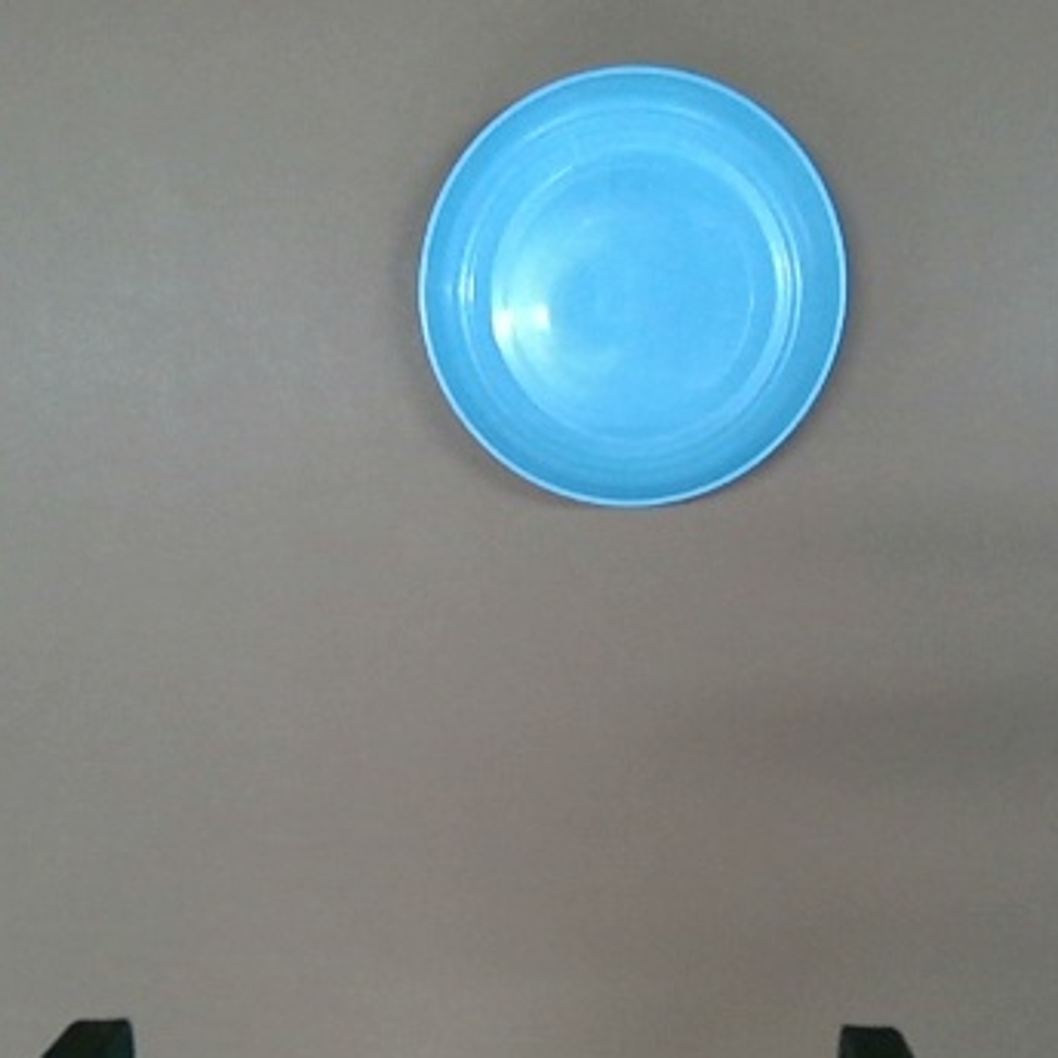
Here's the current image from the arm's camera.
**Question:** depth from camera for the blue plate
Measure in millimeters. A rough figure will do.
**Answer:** The blue plate sits about 576 millimetres away.

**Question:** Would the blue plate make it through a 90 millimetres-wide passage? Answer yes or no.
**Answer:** No.

